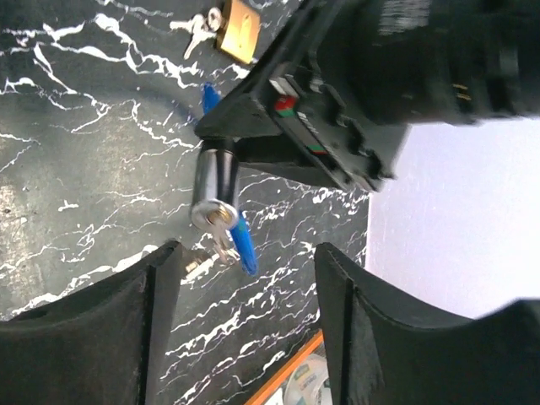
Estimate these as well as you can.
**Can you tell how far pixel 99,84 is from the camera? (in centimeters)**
Estimated at 31.5 centimeters.

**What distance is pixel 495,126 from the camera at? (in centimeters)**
Its depth is about 59.5 centimeters.

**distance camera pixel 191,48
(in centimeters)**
About 37.6 centimeters from the camera.

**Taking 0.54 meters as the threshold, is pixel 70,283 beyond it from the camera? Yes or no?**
No.

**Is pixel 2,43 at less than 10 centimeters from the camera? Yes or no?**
No.

